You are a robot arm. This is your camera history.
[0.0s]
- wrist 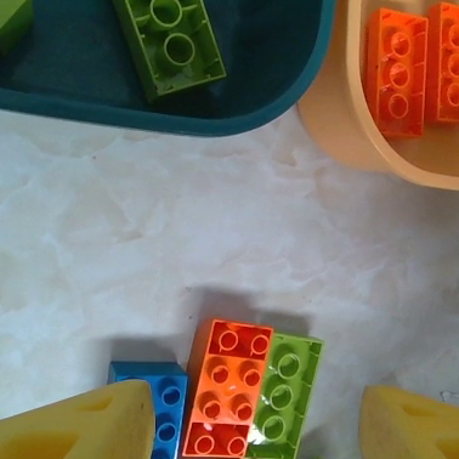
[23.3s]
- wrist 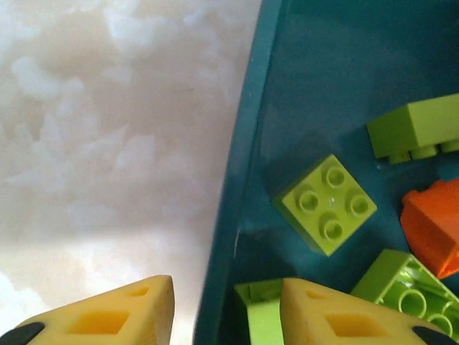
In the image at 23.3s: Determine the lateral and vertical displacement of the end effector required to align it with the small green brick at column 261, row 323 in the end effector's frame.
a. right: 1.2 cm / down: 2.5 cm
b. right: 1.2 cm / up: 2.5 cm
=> a
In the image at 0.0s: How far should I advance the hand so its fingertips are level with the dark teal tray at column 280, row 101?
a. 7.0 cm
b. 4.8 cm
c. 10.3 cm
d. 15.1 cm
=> c
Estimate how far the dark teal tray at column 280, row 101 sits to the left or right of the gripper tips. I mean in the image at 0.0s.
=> right: 0.8 cm
